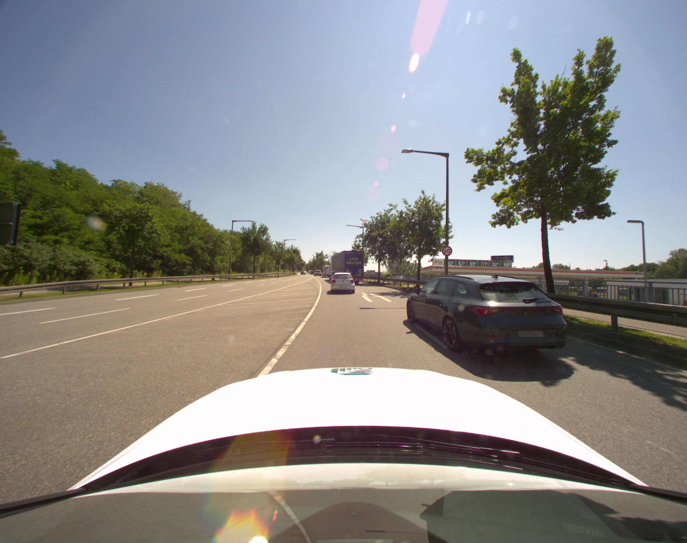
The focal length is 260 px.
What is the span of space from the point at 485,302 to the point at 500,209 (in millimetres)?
6776

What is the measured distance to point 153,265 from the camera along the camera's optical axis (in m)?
29.3

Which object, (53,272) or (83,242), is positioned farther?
(83,242)

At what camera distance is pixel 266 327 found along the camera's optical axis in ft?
22.9

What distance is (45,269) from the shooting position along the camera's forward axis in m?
19.3

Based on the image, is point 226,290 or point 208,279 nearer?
point 226,290

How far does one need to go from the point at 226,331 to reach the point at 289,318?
2053 mm

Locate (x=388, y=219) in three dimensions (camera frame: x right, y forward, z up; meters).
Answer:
(4.85, 31.09, 6.03)

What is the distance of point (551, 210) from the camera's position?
7730 millimetres

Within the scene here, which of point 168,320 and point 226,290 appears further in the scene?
point 226,290

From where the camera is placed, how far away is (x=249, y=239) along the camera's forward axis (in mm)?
42427

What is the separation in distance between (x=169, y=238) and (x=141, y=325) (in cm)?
3043

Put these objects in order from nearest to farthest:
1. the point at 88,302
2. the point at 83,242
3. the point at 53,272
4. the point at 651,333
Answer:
the point at 651,333
the point at 88,302
the point at 53,272
the point at 83,242

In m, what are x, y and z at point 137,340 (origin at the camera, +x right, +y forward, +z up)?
(-4.64, 5.67, -1.53)

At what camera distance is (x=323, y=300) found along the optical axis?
13.5 meters

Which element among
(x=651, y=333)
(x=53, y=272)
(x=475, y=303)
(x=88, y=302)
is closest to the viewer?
(x=475, y=303)

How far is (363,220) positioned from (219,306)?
2350 centimetres

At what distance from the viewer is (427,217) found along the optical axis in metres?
20.0

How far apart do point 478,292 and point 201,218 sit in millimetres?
42716

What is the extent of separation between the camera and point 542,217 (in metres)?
8.17

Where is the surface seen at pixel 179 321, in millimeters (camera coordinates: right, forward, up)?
(-5192, 7920, -1574)

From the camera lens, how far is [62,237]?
21602mm

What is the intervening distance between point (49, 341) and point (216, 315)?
3.91 m
